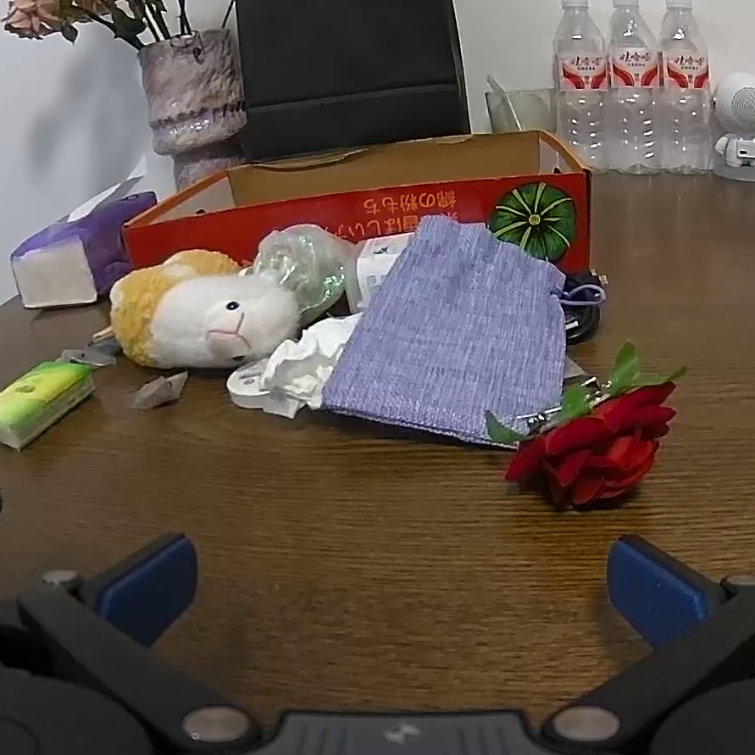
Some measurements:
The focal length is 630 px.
In a nearest-first ordering of the yellow plush toy and the red fabric rose seen at (596, 454) by distance from the camera, would placing the red fabric rose seen at (596, 454) second be wrong or correct?
1: correct
2: wrong
2

If you walked around to the far side and faced the camera, would the yellow plush toy be on your right or left relative to the red fabric rose seen at (596, 454)?
1: left
2: right
2

In a NumPy image array indexed as img[row, col] with row 0 at the top, is the row index of the purple tissue pack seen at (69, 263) larger than that of the red fabric rose seen at (596, 454)?
1: yes
2: no
2

When rendering a z-buffer whose values increase with distance from the camera, which has the larger value, the yellow plush toy or the purple tissue pack?
1: the yellow plush toy
2: the purple tissue pack
2

To put the purple tissue pack at the image centre by turning the camera, should the camera turn left or right?
1: right
2: left
2

Moving from the purple tissue pack to the yellow plush toy, does the horizontal pixel coordinate increase?
1: no
2: yes
2

